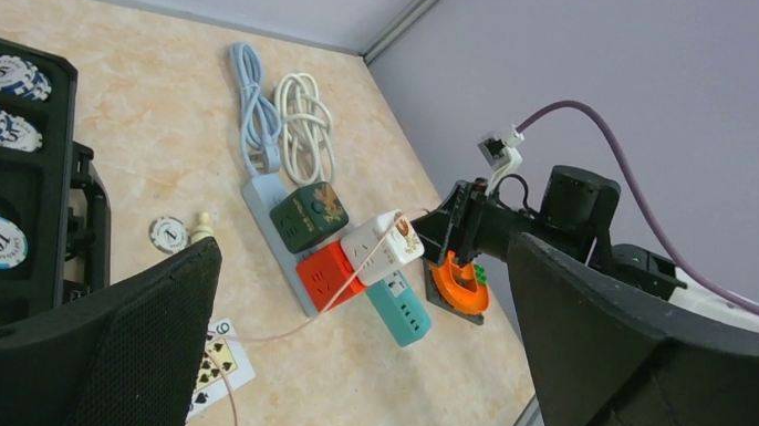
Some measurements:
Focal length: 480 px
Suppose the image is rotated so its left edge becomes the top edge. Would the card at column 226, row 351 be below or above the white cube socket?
above
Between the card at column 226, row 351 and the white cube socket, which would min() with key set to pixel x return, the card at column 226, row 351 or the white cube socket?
the card
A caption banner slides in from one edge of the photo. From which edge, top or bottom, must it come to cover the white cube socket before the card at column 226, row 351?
top
